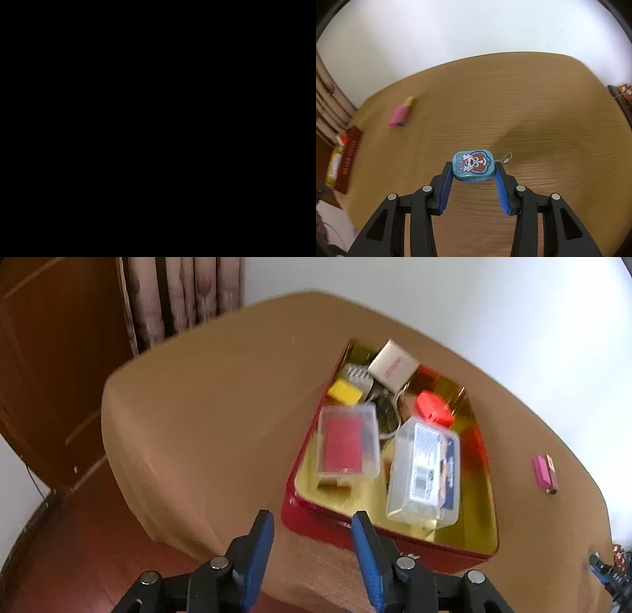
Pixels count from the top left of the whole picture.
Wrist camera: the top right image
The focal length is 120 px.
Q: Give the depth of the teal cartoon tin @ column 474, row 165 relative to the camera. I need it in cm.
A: Depth: 10.6 centimeters.
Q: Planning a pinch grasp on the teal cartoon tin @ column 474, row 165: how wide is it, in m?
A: Around 0.039 meters, I'd say.
